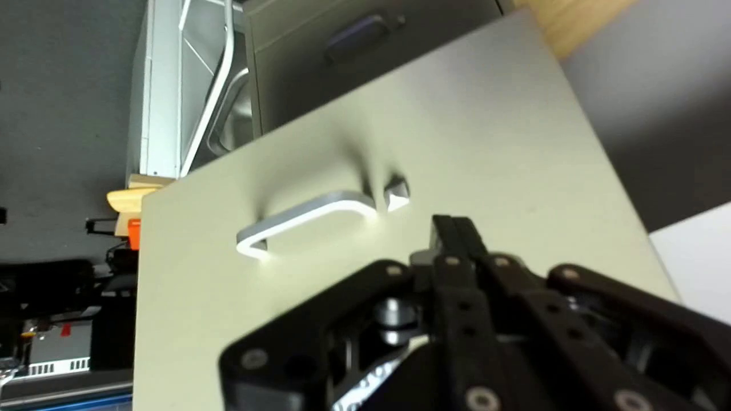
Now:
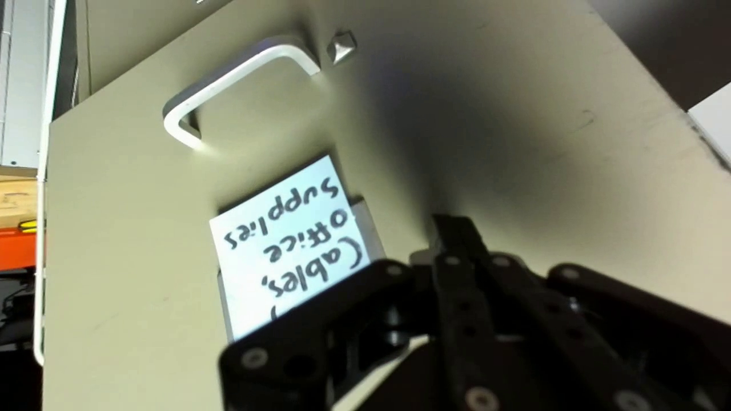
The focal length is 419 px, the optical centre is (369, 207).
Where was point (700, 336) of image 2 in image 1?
on the gripper
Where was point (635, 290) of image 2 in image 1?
on the gripper
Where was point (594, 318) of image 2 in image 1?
on the gripper
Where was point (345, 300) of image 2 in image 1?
on the gripper
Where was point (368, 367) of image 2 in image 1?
on the gripper
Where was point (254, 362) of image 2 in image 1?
on the gripper
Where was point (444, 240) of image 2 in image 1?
on the gripper
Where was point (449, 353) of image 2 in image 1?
on the gripper
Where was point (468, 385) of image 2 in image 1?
on the gripper
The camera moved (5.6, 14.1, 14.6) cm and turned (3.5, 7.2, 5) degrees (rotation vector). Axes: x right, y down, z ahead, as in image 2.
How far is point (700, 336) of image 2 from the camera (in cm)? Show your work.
Same point in image 1: it moves with the camera, so can't triangulate
Estimated depth ~ 9.5 cm
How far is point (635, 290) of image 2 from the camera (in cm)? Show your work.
Same point in image 1: it moves with the camera, so can't triangulate
Estimated depth ~ 11.3 cm
